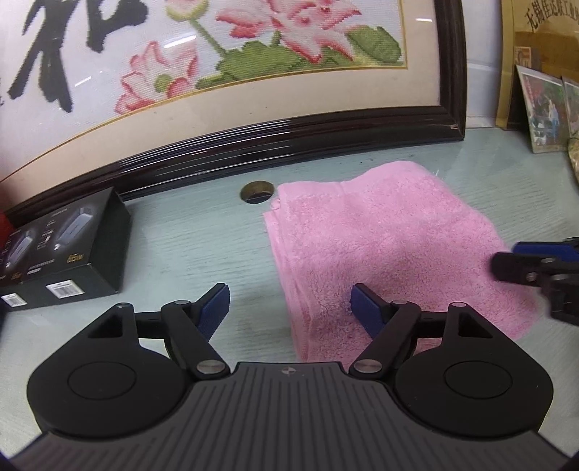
Is the spot at pixel (252,139) more in the foreground than the spot at pixel (228,346)? Return JSON.
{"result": false}
Which is closer to where the photo was taken from, the spot at pixel (136,159) or the spot at pixel (128,91)? Return JSON.
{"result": "spot at pixel (128,91)"}
How far away from the viewer does the spot at pixel (480,232) sit, in inches? Return JSON.
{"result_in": 6.5}
Looking at this photo, what's the depth of the spot at pixel (333,324), in inches? Return JSON.
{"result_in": 5.8}
So how far is the spot at pixel (333,324) from the spot at pixel (480,232), in inches? Return JSON.
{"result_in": 5.1}
